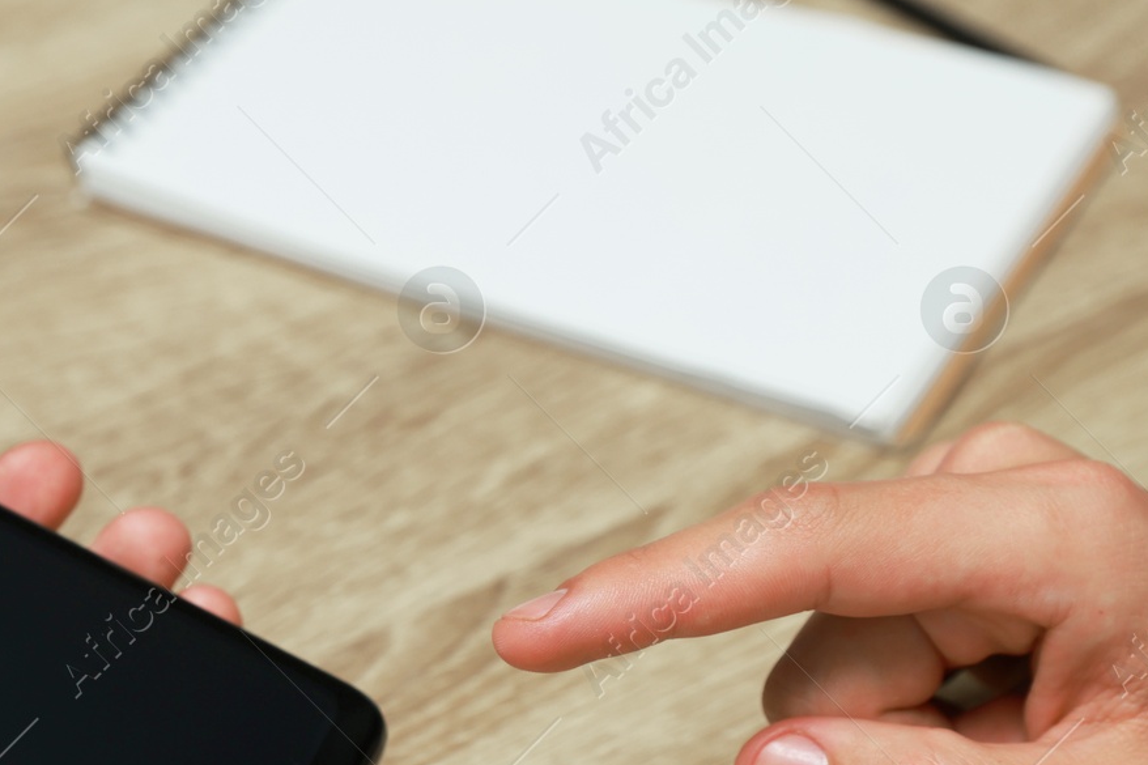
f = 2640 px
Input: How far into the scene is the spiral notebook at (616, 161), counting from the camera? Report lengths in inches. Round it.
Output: 21
